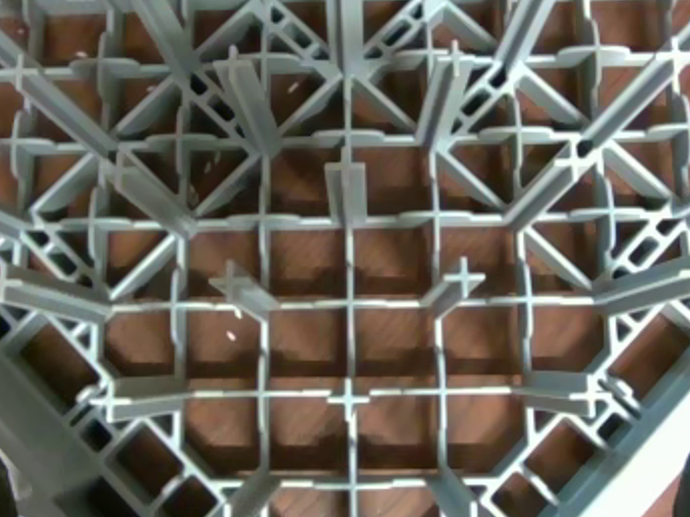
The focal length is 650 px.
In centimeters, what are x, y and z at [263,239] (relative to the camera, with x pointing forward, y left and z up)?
(28.7, 3.6, 0.8)

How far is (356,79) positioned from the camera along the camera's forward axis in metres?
0.302

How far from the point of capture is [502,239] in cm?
29.8

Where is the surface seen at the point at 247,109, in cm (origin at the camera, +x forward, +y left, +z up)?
(24.7, 3.7, 5.6)

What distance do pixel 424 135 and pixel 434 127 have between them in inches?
0.59

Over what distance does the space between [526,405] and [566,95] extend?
0.474 feet

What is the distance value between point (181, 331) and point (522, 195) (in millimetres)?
154

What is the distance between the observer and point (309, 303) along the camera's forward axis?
0.288m

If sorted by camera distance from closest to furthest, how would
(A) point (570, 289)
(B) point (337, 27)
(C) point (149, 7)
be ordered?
(C) point (149, 7) → (B) point (337, 27) → (A) point (570, 289)

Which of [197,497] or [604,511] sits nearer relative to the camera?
[604,511]

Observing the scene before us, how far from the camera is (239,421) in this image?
290 mm

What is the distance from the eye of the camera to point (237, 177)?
0.292 meters

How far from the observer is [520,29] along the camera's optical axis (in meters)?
0.264

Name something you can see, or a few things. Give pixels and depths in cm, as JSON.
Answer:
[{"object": "grey rack", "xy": [352, 215], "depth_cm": 26.4}]

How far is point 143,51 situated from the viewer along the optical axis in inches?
12.25

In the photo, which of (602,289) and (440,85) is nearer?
(440,85)

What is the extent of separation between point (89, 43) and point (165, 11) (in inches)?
3.32

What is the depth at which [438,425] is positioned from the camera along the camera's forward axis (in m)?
0.283
